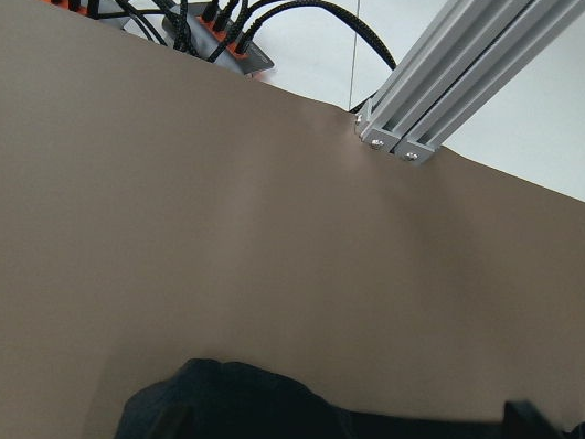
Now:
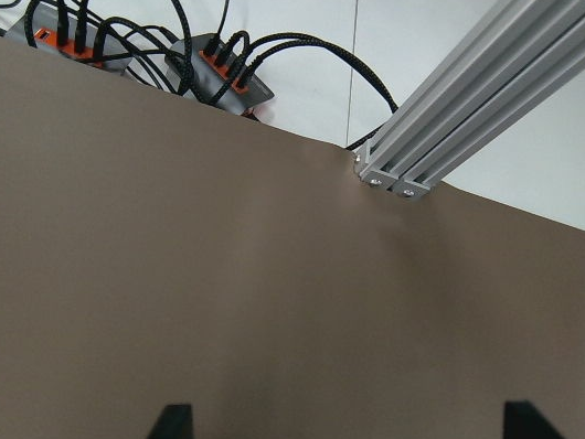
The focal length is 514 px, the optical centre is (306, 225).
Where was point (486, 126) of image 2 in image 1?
[491, 76]
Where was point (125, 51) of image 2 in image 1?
[120, 10]
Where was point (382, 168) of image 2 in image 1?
[384, 127]
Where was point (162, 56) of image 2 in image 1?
[159, 17]
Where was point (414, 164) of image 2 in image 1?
[416, 123]
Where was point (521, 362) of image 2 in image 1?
[530, 332]
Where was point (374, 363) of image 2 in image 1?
[374, 324]
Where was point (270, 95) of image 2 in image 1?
[270, 64]
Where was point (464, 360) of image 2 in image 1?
[469, 327]
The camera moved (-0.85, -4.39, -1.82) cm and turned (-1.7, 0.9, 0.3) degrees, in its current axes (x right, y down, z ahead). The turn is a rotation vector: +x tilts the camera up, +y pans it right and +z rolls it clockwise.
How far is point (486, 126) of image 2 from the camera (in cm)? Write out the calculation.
Same point in image 1: (491, 76)
Lens distortion: small
Without the rotation = (491, 76) rotated by (1.7, -0.9, -0.3) degrees = (483, 59)
Disparity in y = 59 − 126 = -67 px
Pixels from centre = 59 − 225 = -166 px
Depth = (focal length × move down − pixels from centre × move ahead) ÷ disparity = (514 × (-4.39) − (-166) × (-1.82)) ÷ (-67) = (-2256.46 − 302.12) ÷ (-67) = -2558.58 ÷ (-67) = 38.2 cm
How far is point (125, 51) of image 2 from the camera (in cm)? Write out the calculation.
Same point in image 1: (120, 10)
Lens distortion: small
Without the rotation = (120, 10) rotated by (1.7, -0.9, -0.3) degrees = (107, -8)
Disparity in y = -8 − 51 = -59 px
Pixels from centre = -8 − 225 = -233 px
Depth = (focal length × move down − pixels from centre × move ahead) ÷ disparity = (514 × (-4.39) − (-233) × (-1.82)) ÷ (-59) = (-2256.46 − 424.06) ÷ (-59) = -2680.52 ÷ (-59) = 45.4 cm
